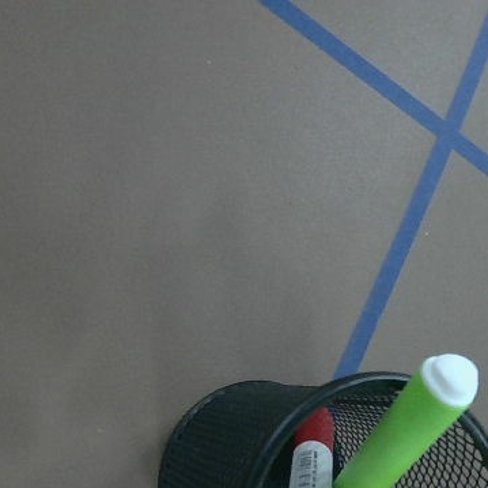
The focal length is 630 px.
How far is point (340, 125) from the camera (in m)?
0.290
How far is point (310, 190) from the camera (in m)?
0.282
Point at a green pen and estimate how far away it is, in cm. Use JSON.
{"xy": [435, 397], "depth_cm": 15.3}
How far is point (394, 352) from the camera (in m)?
0.294
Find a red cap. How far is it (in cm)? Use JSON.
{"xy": [317, 428], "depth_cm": 20.7}
